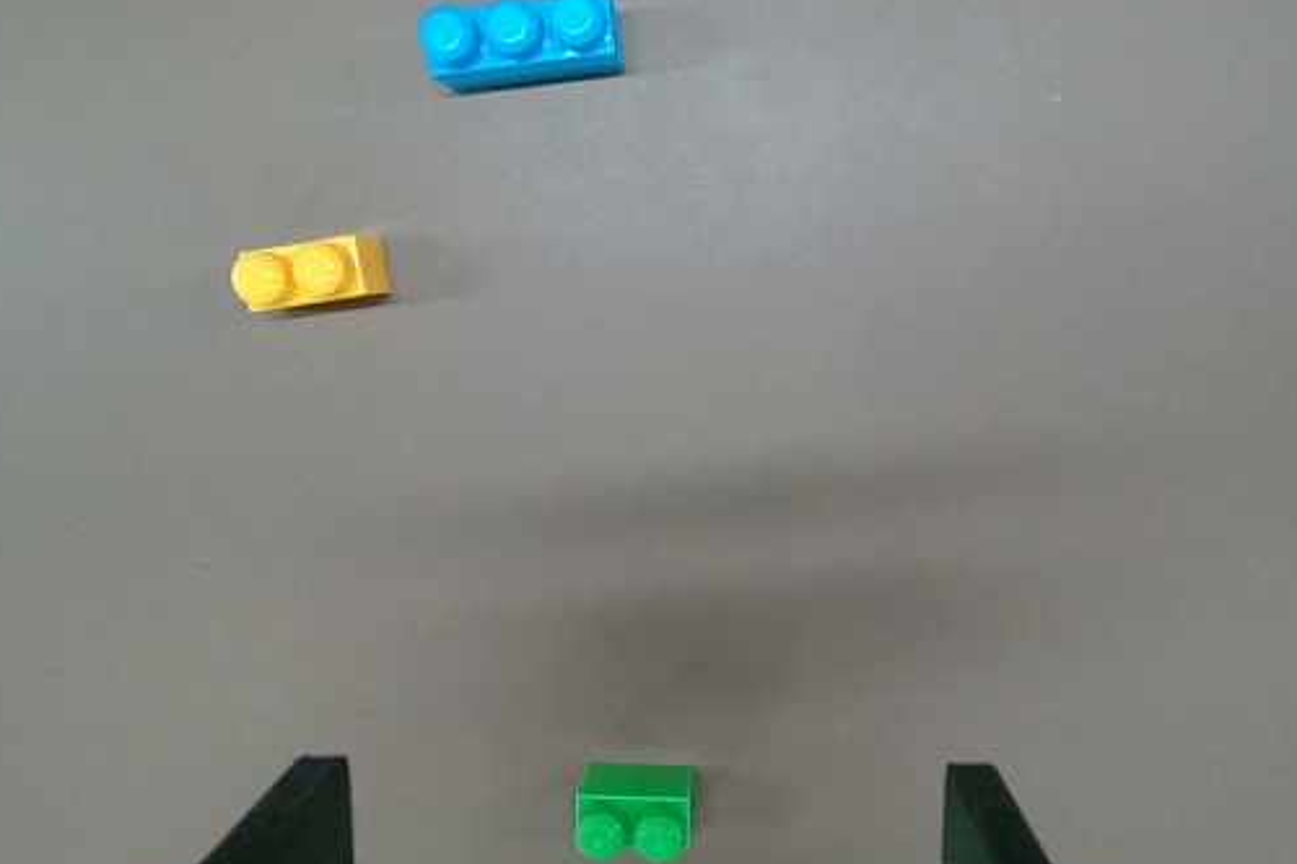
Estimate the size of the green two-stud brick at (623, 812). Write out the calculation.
Real span: about 6.2 cm
Endpoints: (576, 810), (690, 815)
Span in pixels = sqrt((690 - 576)^2 + (815 - 810)^2) = 114 px
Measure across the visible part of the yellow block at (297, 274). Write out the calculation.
Real span: about 7.6 cm
Endpoints: (232, 284), (386, 262)
Span in pixels = sqrt((386 - 232)^2 + (284 - 262)^2) = 156 px
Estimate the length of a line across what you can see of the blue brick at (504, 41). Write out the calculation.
Real span: about 9.2 cm
Endpoints: (427, 52), (617, 27)
Span in pixels = sqrt((617 - 427)^2 + (52 - 27)^2) = 192 px
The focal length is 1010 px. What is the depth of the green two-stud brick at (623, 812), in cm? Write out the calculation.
Depth = focal length * real span / span in pixels = 1010 * 6.2 / 114 = 54.9 cm
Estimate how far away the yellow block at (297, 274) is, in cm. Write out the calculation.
Depth = focal length * real span / span in pixels = 1010 * 7.6 / 156 = 49.2 cm
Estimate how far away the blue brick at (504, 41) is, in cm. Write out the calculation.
Depth = focal length * real span / span in pixels = 1010 * 9.2 / 192 = 48.4 cm
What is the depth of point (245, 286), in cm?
50.3
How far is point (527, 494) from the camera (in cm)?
56.0
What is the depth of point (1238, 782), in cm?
57.1
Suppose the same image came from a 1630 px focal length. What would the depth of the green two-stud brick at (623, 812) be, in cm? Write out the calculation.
Depth = focal length * real span / span in pixels = 1630 * 6.2 / 114 = 88.6 cm
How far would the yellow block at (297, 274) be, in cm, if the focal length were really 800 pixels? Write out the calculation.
Depth = focal length * real span / span in pixels = 800 * 7.6 / 156 = 39.0 cm
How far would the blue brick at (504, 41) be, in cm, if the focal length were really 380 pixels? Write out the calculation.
Depth = focal length * real span / span in pixels = 380 * 9.2 / 192 = 18.2 cm
